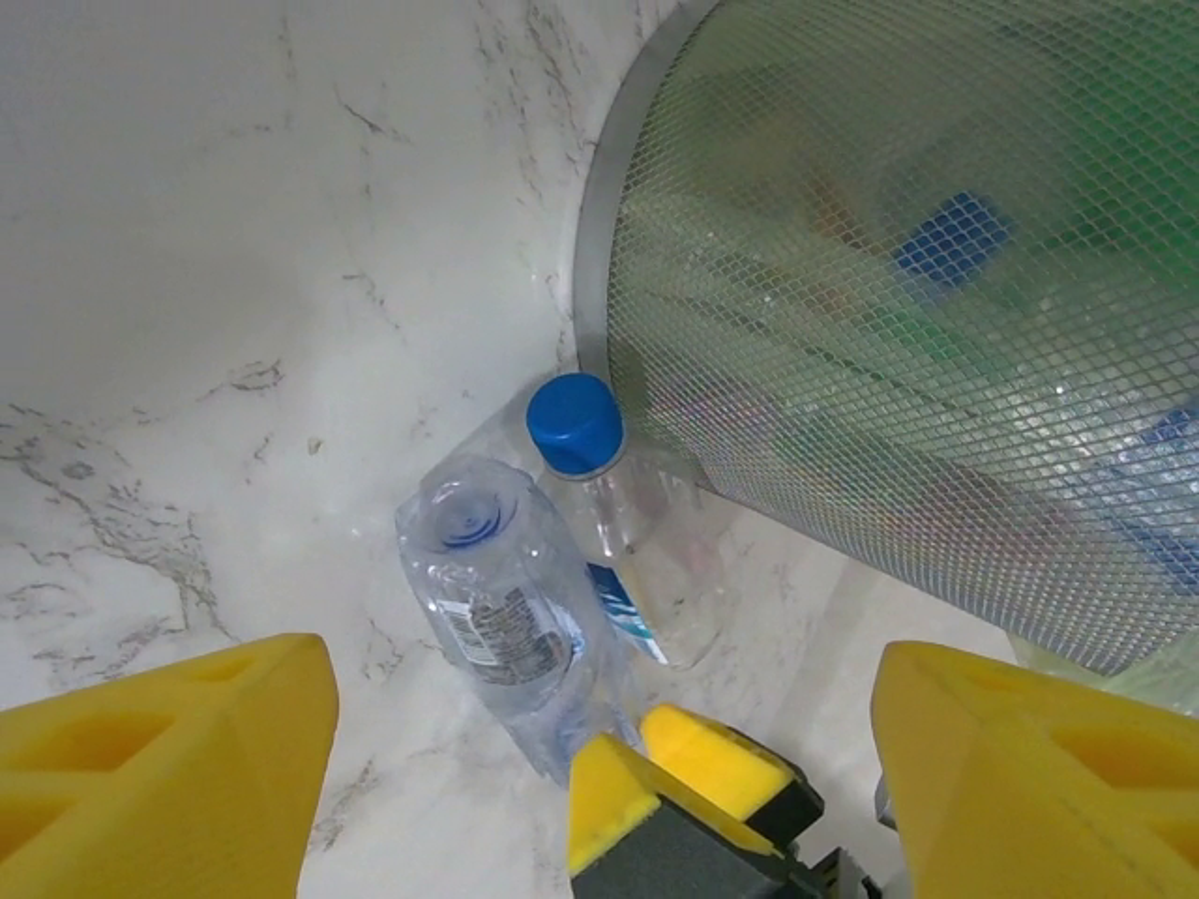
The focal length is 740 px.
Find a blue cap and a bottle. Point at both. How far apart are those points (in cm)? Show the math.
Blue cap: pixel (576, 429), depth ~ 23.7 cm
Bottle: pixel (489, 553), depth ~ 21.1 cm
Gap across the image ~ 4.3 cm
Depth gap = 23.7 - 21.1 = 2.6 cm
Distance = sqrt(gap across the image**2 + depth gap**2) = sqrt(4.3**2 + 2.6**2) = 5.0 cm
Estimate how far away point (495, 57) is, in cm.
21.2
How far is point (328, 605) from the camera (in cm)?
22.5
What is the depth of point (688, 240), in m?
0.235
